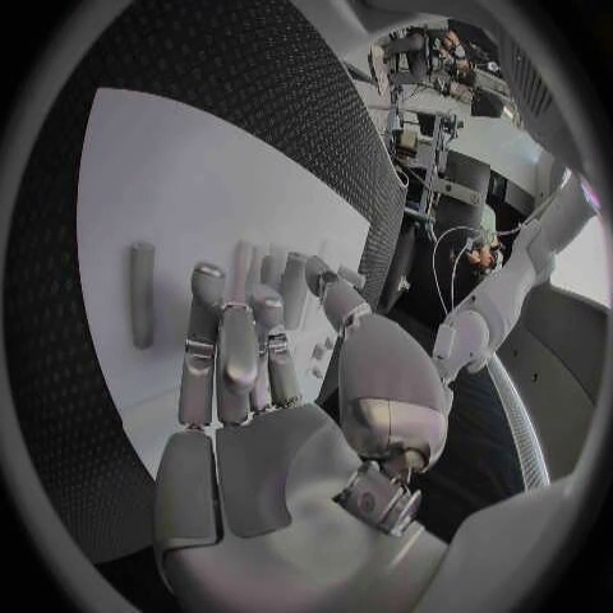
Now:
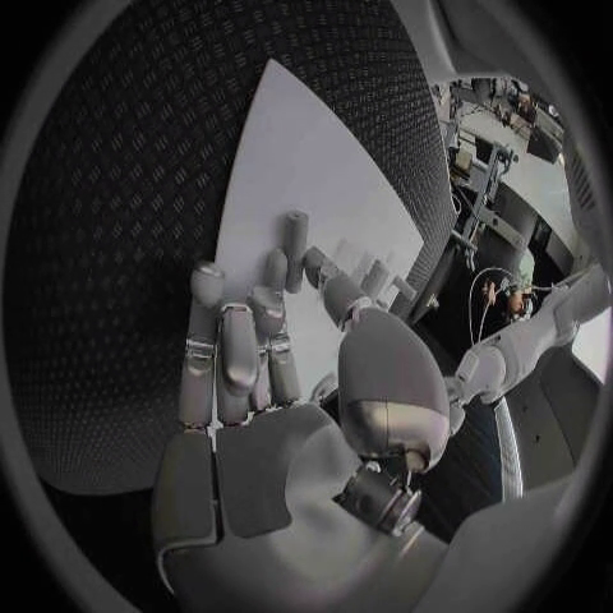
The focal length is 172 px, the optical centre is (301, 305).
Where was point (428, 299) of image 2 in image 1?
[398, 282]
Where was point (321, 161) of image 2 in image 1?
[181, 165]
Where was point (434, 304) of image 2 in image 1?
[406, 286]
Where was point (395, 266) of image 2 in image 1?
[336, 257]
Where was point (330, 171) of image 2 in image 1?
[197, 172]
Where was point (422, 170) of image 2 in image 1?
[344, 143]
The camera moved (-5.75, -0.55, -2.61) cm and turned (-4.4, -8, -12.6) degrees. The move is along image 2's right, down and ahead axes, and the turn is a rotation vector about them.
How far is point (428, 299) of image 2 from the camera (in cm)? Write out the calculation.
Same point in image 1: (398, 282)
Lens distortion: too large to triangulate
Depth ≈ 128.6 cm
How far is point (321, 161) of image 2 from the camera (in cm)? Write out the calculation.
Same point in image 1: (181, 165)
Lens distortion: too large to triangulate
Depth ≈ 10.3 cm
